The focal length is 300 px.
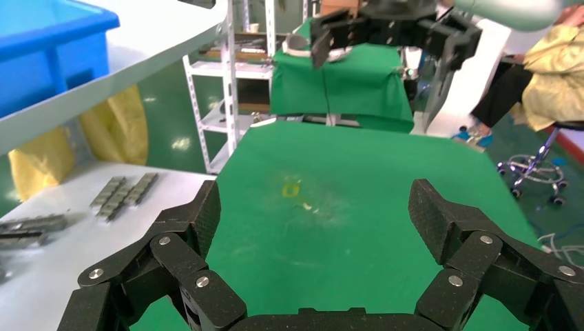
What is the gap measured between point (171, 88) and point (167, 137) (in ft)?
3.517

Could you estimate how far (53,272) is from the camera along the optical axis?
554mm

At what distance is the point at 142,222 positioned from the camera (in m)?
0.672

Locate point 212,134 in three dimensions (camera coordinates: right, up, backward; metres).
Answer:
(-0.649, 0.284, -2.426)

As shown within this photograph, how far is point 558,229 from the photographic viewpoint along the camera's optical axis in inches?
78.12

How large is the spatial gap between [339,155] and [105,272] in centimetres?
68.6

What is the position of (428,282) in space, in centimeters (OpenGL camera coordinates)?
(21.1, -17.6, -46.3)

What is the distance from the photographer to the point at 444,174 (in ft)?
2.325

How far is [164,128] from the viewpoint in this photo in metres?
2.535

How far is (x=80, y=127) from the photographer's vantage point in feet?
2.655

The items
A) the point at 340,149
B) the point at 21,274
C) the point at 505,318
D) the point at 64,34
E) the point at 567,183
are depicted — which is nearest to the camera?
the point at 64,34

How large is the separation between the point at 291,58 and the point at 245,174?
0.988 m

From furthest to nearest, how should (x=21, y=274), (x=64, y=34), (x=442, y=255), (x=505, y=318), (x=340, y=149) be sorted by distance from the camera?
(x=340, y=149) → (x=21, y=274) → (x=505, y=318) → (x=64, y=34) → (x=442, y=255)

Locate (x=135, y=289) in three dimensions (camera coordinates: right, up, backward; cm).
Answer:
(-5.2, -4.0, -9.8)

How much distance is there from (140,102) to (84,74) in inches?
23.49

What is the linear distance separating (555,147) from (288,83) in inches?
114.56

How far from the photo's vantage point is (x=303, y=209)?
584 mm

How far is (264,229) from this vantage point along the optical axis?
534 mm

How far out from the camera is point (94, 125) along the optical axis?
2.648 feet

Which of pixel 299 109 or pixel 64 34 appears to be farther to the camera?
pixel 299 109

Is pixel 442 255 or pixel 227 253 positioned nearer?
pixel 442 255

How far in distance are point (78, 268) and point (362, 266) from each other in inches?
20.67

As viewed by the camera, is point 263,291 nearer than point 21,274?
Yes
